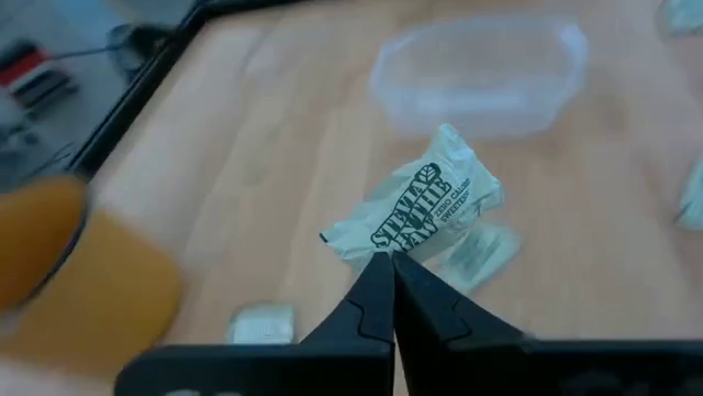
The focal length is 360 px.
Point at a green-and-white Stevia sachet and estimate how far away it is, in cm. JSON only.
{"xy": [419, 212], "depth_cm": 11.2}
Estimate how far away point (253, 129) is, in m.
0.352
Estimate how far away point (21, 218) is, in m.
0.221
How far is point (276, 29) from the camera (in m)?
0.466
